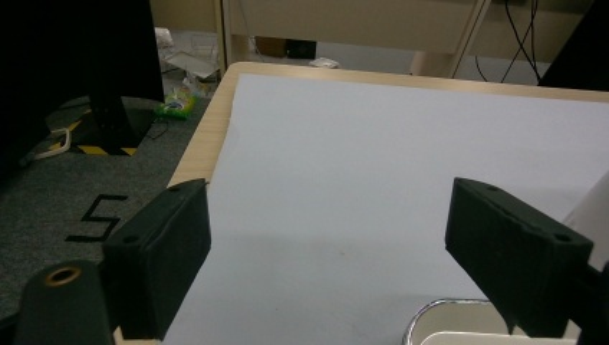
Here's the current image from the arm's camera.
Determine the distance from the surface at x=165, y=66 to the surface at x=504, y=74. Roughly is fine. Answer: about 2.2 meters
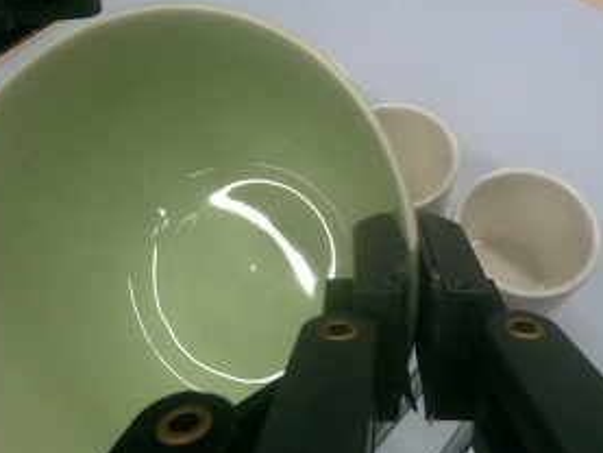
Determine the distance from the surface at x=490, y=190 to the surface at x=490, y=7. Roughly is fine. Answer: about 0.2 meters
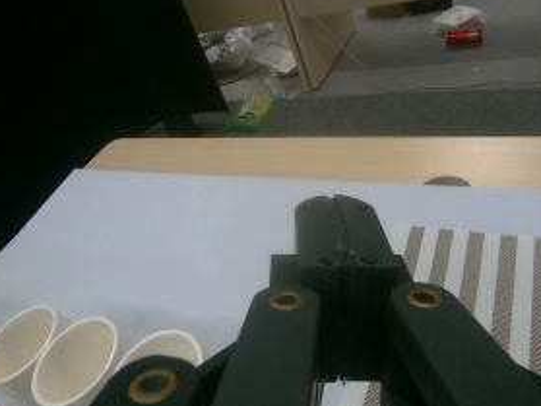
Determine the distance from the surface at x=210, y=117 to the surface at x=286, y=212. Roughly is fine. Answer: about 1.7 meters
